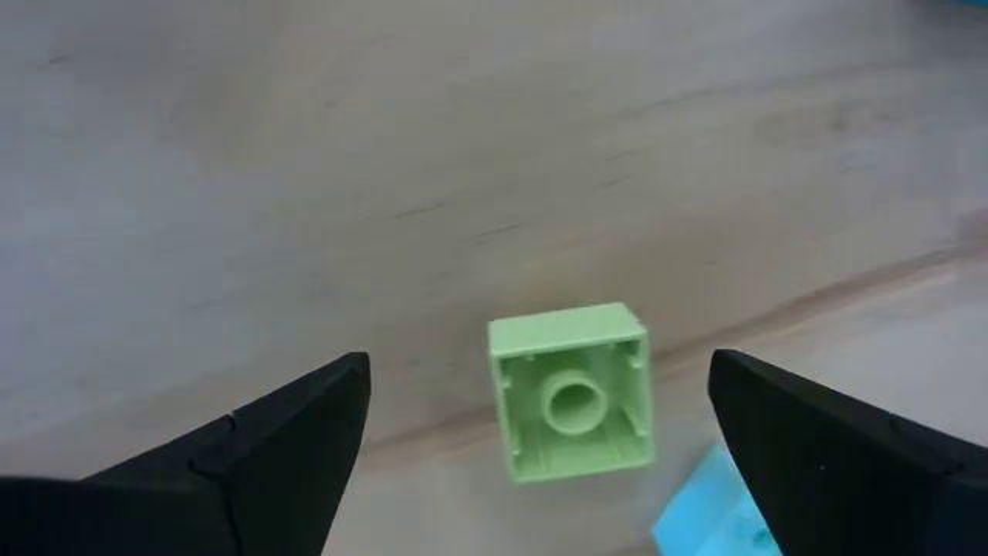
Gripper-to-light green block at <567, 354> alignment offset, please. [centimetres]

right: 0.4 cm / up: 0.6 cm

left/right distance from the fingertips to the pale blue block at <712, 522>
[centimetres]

right: 4.2 cm

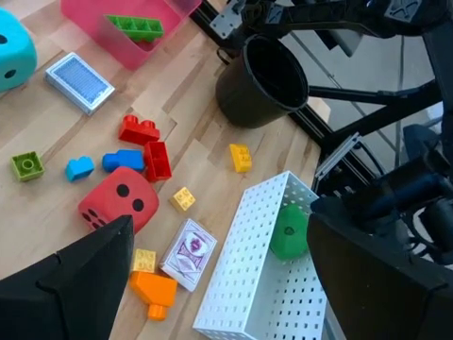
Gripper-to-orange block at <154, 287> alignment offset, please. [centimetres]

left: 7.0 cm / down: 24.4 cm

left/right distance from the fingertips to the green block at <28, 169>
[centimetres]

left: 23.3 cm

